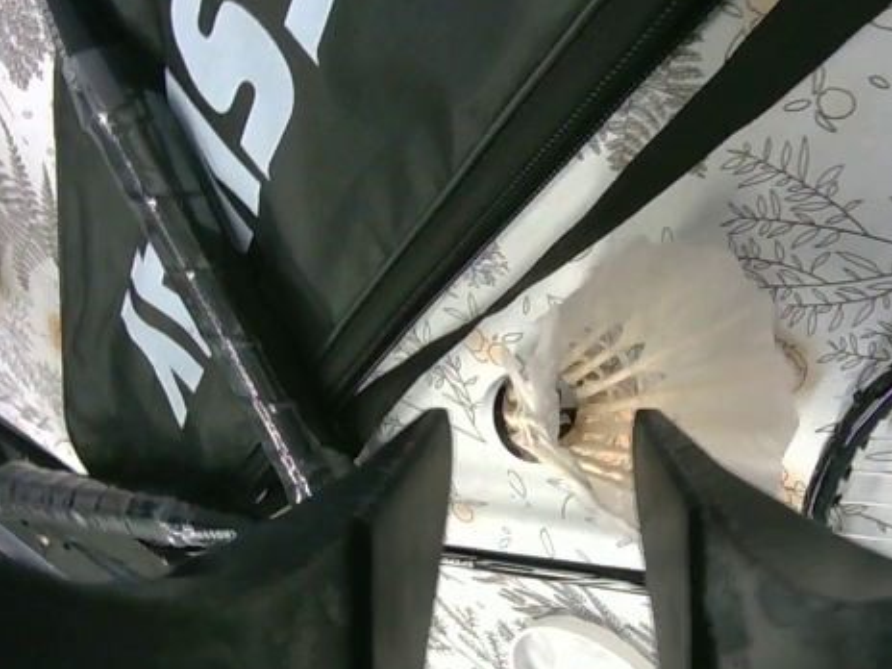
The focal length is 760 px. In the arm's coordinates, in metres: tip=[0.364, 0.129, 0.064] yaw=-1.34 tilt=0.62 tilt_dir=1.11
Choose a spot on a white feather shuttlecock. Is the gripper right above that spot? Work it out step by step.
White feather shuttlecock: pixel (664, 329)
Going straight down, the gripper lands at: (577, 382)
Offset right in the image ≈ 0.015 m
Offset up in the image ≈ 0.012 m
Image right, in the arm's axes = (cos(yaw), sin(yaw)) = (cos(-1.34), sin(-1.34)) = (0.229, -0.973)
Image up, in the arm's axes = (-sin(yaw), cos(yaw)) = (0.973, 0.229)
Move = offset right · image right + offset up · image up = 0.015 · (0.229, -0.973) + 0.012 · (0.973, 0.229) = (0.015, -0.012) m
Target = tip + move = (0.364, 0.129) + (0.015, -0.012) = (0.379, 0.117) m
Length of the move = √(0.015² + (-0.012)²) = 0.019 m
Lined up (within 0.02 m)? 0.019 < 0.02, so yes
